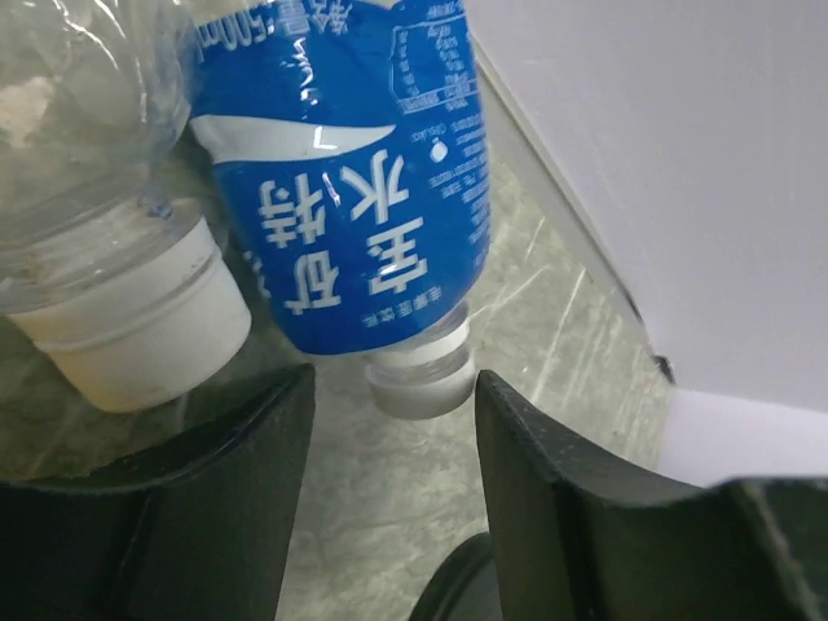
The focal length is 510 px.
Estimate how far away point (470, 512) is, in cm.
23.9
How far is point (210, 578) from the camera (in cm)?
7.5
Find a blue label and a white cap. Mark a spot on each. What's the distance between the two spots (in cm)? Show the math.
Blue label: pixel (338, 119), depth ≈ 8.6 cm
White cap: pixel (145, 335), depth ≈ 7.4 cm
Gap in the image plane ≈ 4.5 cm
Depth gap = 8.6 − 7.4 = 1.2 cm
Distance = √(gap in the image plane² + depth gap²) = √(4.5² + 1.2²) = 4.7 cm
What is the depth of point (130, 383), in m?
0.075
